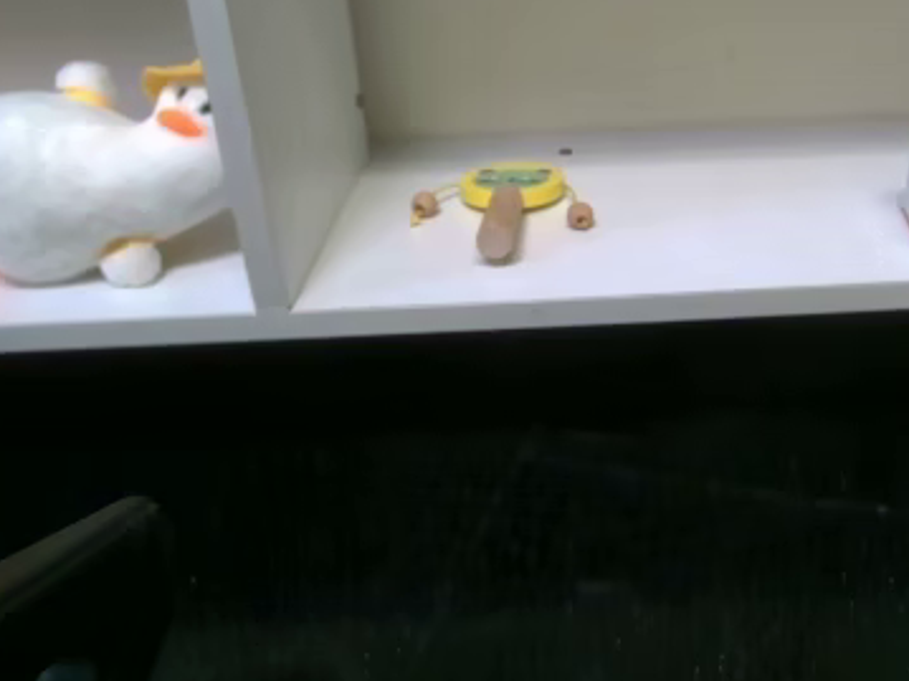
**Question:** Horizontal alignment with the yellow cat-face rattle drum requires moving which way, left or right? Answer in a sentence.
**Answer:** For the yellow cat-face rattle drum, it's left.

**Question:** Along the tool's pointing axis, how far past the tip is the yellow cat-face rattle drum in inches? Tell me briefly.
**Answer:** 11.2 inches.

